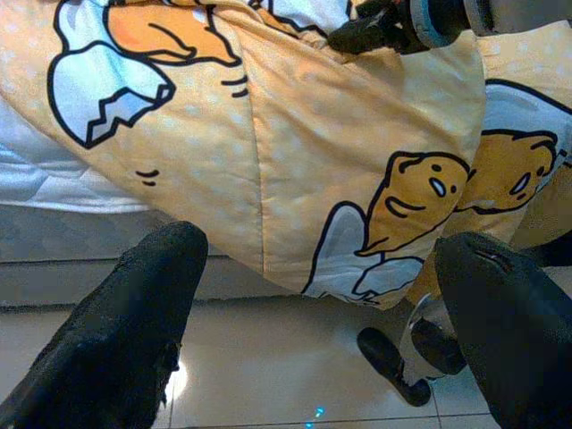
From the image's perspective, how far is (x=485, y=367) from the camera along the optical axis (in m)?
0.08

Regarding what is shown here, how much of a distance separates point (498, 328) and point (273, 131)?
0.31m

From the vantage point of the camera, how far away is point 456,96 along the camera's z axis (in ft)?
1.21

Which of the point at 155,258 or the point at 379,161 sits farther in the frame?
the point at 379,161

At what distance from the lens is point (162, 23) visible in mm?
379

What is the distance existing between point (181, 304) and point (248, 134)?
0.29 m

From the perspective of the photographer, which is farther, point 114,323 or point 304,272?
point 304,272

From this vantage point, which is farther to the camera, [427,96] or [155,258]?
[427,96]

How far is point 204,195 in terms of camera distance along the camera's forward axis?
0.38 meters

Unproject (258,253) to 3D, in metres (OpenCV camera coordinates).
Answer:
(-0.035, 0.045, 0.426)

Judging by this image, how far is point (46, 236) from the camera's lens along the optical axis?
525 millimetres

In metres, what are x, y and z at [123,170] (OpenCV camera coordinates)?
(-0.167, -0.045, 0.367)

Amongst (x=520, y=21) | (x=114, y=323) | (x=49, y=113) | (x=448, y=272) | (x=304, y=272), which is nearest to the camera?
(x=114, y=323)

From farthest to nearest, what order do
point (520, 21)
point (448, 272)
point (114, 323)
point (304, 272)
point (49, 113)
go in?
point (304, 272), point (49, 113), point (520, 21), point (448, 272), point (114, 323)

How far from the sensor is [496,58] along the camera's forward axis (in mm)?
382

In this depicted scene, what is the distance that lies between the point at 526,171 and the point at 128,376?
486mm

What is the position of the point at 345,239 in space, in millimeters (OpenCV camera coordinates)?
(67, 30, 432)

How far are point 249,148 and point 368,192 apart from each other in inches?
5.37

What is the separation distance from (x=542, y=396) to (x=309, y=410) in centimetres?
78.6

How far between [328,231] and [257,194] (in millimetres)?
93

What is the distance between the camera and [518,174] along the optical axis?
16.96 inches

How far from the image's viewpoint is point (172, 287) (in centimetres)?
7.8

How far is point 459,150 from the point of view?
383 millimetres
